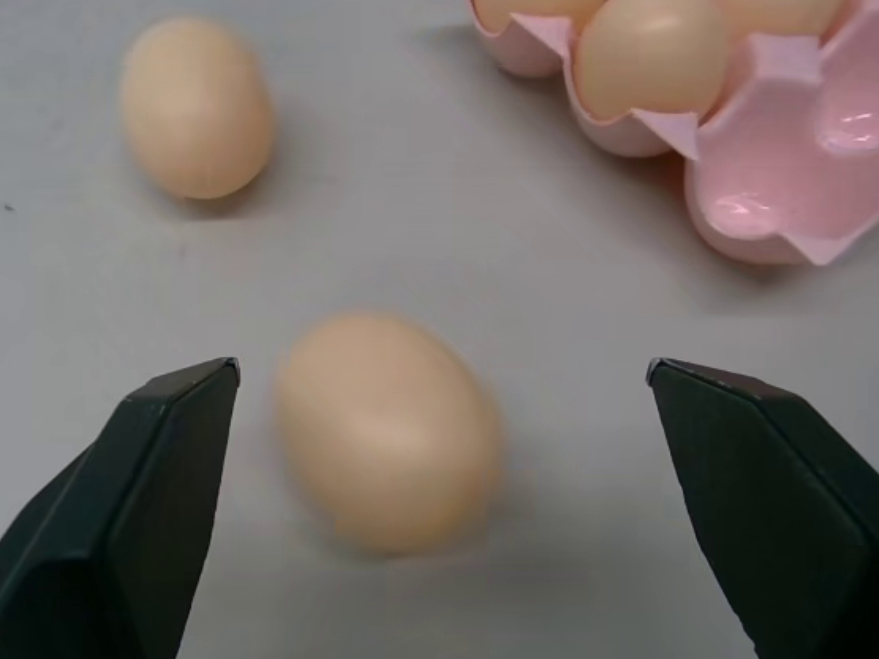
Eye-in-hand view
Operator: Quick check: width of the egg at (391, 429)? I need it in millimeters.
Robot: 36
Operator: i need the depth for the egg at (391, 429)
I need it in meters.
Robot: 0.102
